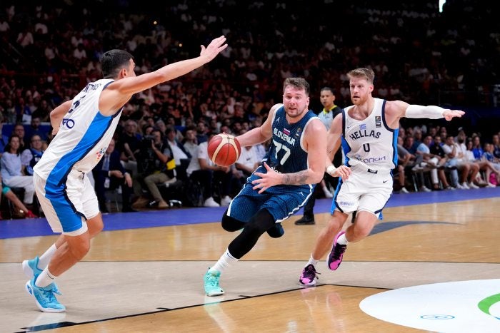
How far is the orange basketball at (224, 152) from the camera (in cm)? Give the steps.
Edge pixels: (207, 150), (240, 150)
Actual span: about 26.1 cm
Span in pixels = 240 - 207 = 33 px
Focal length: about 730 px
Distance from the camera = focal length * actual span / span in pixels = 730 * 26.1 / 33 = 577.4 cm
